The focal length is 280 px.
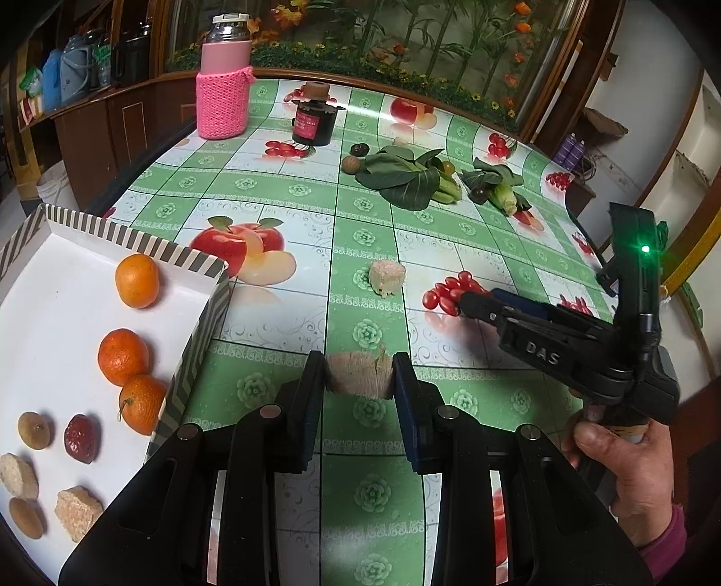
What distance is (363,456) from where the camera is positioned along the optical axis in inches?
5.38

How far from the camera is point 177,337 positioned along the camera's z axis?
0.478 feet

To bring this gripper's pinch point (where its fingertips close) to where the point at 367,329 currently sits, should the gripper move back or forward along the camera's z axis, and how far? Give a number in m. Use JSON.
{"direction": "forward", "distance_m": 0.060}

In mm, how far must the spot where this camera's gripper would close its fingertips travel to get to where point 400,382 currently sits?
36

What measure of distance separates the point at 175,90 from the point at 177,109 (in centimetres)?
9.9

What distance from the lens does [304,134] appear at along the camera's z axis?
0.332m

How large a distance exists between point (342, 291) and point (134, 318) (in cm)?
15.2

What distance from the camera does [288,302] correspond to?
188mm

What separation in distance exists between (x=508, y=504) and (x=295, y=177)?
12.57 inches

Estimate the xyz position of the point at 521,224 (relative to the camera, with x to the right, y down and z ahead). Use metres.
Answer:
(0.257, -0.110, 0.372)

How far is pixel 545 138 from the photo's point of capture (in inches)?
45.81

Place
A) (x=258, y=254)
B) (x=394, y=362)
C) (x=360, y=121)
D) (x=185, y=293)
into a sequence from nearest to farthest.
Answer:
(x=394, y=362)
(x=185, y=293)
(x=258, y=254)
(x=360, y=121)

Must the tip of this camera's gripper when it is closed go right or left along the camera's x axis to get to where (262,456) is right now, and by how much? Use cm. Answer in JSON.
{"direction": "left", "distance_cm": 2.4}

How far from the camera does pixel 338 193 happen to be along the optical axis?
28.2 cm

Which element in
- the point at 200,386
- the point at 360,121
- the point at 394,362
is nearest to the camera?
the point at 394,362

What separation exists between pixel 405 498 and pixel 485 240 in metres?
0.284

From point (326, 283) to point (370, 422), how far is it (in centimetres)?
10.5

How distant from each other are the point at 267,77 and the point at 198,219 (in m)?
1.015

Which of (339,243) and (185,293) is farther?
(339,243)

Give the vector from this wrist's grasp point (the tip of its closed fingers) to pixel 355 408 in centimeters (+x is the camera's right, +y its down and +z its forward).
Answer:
(-0.1, 3.3, 2.5)

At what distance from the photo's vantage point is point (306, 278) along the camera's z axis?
0.670 ft

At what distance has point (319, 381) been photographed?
10.5cm

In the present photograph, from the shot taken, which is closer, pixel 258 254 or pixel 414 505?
pixel 414 505

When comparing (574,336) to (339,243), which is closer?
(574,336)

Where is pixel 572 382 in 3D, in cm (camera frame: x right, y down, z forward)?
(10.9, 4.4, 10.4)

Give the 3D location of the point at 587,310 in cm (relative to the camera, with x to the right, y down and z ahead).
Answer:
(32.6, 2.2, 29.3)

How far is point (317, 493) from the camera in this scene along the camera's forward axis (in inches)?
4.62
